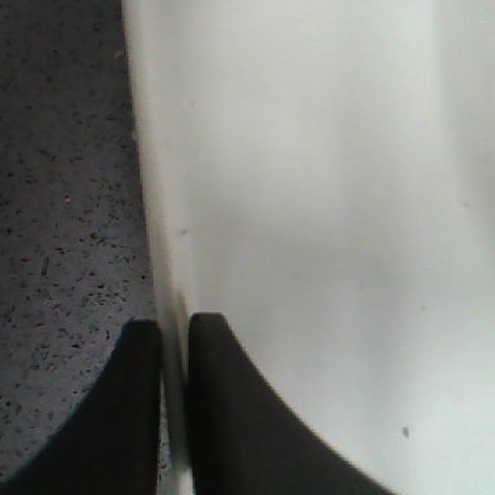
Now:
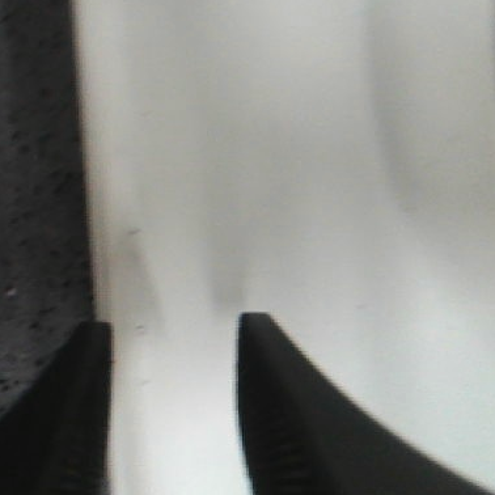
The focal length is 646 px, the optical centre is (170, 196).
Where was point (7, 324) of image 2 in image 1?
[64, 215]
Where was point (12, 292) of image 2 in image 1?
[68, 198]
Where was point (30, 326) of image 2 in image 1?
[77, 218]
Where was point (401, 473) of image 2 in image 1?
on the gripper
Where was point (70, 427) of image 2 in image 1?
on the gripper
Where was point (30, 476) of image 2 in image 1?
on the gripper
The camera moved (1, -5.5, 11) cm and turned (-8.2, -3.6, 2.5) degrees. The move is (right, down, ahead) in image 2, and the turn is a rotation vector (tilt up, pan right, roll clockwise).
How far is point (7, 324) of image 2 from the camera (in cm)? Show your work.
In image 1: (64, 215)
Lens distortion: small
With the camera's turn undone = (64, 215) rotated by (8.2, 3.6, -2.5) degrees = (104, 126)
Parallax in y = 126 - 324 = -198 px
Pixels from centre = 126 - 196 = -70 px
Depth = (focal length * move down - pixels from centre * move ahead) / parallax = (646 * (-5.5) - (-70) * 11) / (-198) = (-3553 - (-770)) / (-198) = -2783 / (-198) = 14.1 cm
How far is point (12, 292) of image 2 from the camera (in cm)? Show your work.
In image 1: (68, 198)
Lens distortion: small
With the camera's turn undone = (68, 198) rotated by (8.2, 3.6, -2.5) degrees = (107, 109)
Parallax in y = 109 - 292 = -183 px
Pixels from centre = 109 - 196 = -87 px
Depth = (focal length * move down - pixels from centre * move ahead) / parallax = (646 * (-5.5) - (-87) * 11) / (-183) = (-3553 - (-957)) / (-183) = -2596 / (-183) = 14.2 cm
